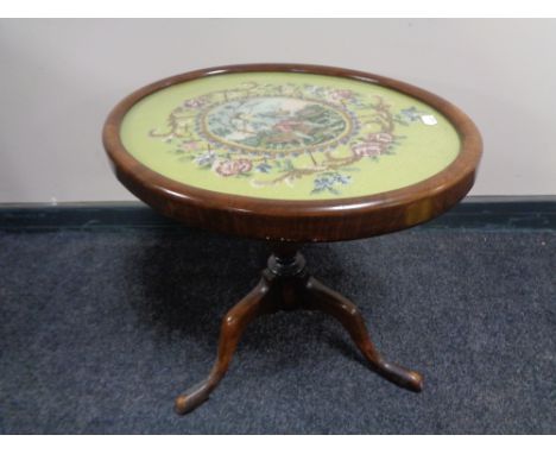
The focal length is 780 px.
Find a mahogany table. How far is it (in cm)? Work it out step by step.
Position in the image: (292, 175)
Endpoints: (111, 157), (467, 189)
Span in the image = √((467 − 111)² + (189 − 157)²) = 357 px
Actual span ≈ 56.6 cm
Distance from the camera = focal length × actual span ÷ span in the image = 780 × 56.6 ÷ 357 = 123.7 cm
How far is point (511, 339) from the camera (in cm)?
154.7
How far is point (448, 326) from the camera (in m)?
1.578
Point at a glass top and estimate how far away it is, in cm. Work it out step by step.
Position in the image: (289, 137)
Endpoints: (120, 130), (457, 144)
Span in the image = √((457 − 120)² + (144 − 130)²) = 337 px
Actual span ≈ 54.8 cm
Distance from the camera = focal length × actual span ÷ span in the image = 780 × 54.8 ÷ 337 = 126.8 cm
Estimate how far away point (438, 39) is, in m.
1.620
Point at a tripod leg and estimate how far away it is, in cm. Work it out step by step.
Position in the image: (358, 333)
Endpoints: (307, 282), (416, 391)
Span in the image = √((416 − 307)² + (391 − 282)²) = 154 px
Actual span ≈ 28.5 cm
Distance from the camera = focal length × actual span ÷ span in the image = 780 × 28.5 ÷ 154 = 144.4 cm
